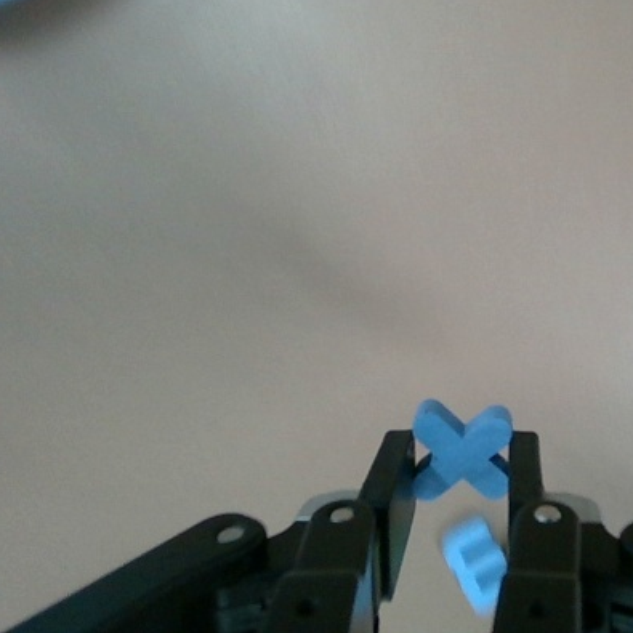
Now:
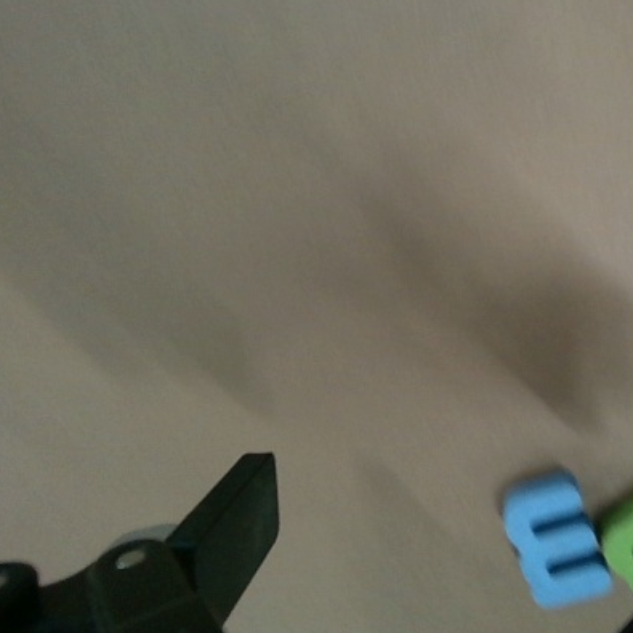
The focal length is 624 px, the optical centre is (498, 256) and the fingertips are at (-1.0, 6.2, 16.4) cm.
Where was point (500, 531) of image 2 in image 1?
[440, 560]
